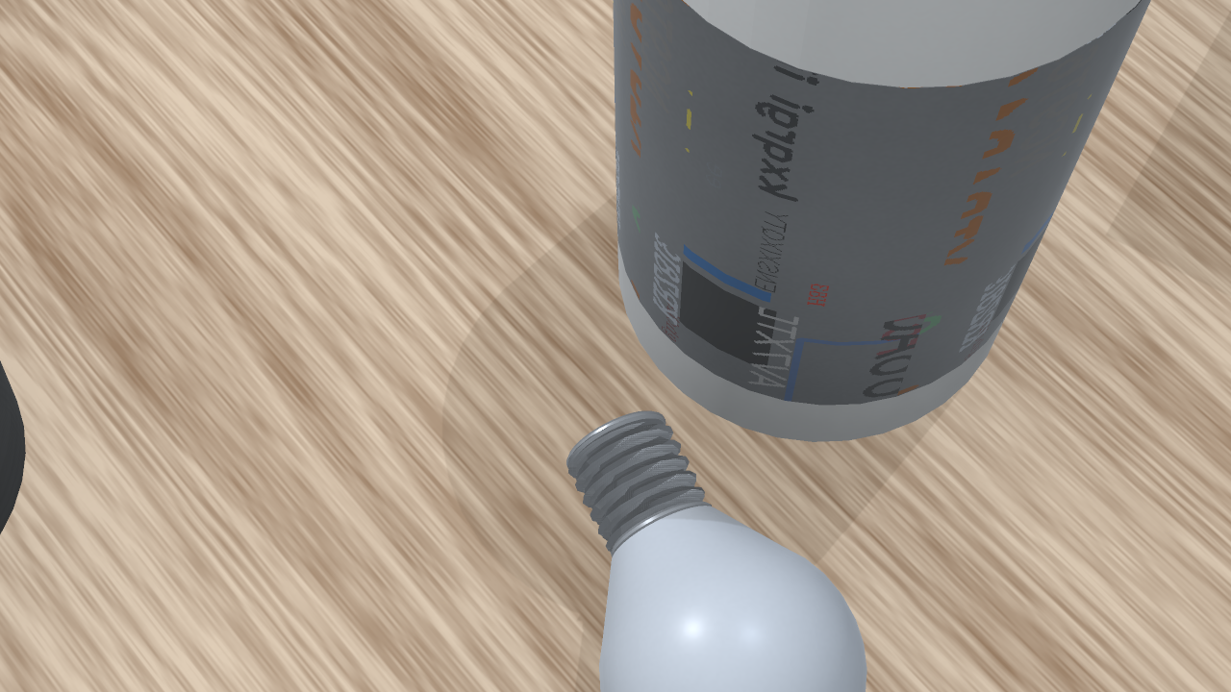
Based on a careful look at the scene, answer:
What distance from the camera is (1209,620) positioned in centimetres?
25.1

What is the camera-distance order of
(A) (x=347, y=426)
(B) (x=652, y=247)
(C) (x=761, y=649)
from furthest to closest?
(A) (x=347, y=426)
(B) (x=652, y=247)
(C) (x=761, y=649)

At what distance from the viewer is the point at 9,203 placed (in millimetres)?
285

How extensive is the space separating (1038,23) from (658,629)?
9.4 cm

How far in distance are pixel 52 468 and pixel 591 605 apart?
0.090 m

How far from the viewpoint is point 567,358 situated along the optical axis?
0.271 meters

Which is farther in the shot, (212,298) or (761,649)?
(212,298)

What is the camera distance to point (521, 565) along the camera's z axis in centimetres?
25.6

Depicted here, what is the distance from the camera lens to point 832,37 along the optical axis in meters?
0.170

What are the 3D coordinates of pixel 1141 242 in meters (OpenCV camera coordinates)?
(0.090, -0.018, 0.280)

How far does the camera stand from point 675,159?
0.687ft

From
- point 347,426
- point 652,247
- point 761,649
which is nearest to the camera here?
point 761,649

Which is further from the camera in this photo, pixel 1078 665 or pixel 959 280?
pixel 1078 665

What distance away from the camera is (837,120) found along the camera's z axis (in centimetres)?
18.2

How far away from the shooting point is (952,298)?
225mm

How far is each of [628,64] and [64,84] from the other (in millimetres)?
135

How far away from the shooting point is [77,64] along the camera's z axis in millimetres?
298

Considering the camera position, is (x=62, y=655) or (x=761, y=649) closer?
(x=761, y=649)

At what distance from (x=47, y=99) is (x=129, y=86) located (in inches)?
0.58

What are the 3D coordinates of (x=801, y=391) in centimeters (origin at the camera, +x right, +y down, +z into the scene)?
(2.8, 0.7, 24.7)

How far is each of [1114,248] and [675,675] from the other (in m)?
0.118

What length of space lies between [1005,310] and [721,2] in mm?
97

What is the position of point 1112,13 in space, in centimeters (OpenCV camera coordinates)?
(5.3, -3.6, 17.5)
